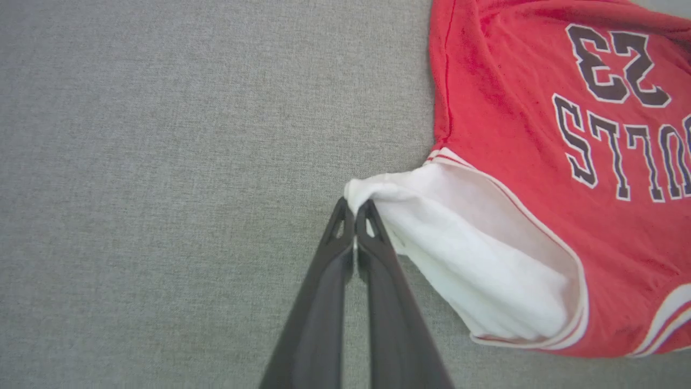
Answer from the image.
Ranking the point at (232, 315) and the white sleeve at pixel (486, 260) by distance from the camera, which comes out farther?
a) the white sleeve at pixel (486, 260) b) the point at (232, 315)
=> b
